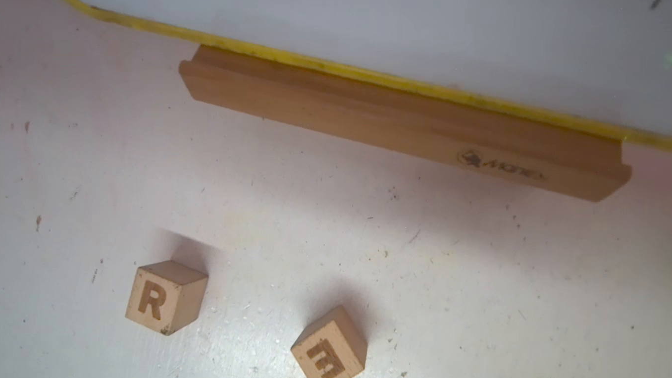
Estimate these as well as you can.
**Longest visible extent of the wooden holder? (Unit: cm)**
~20.3 cm.

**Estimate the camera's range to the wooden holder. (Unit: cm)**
~14.6 cm.

